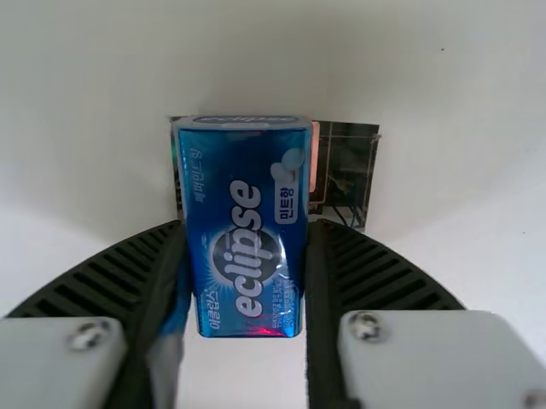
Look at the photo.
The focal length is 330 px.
Q1. Give three numbers, x, y, z, in cm: the position of the scanner relative to the camera, with axes x right, y up, z backward.
A1. (2.7, 1.0, -11.5)

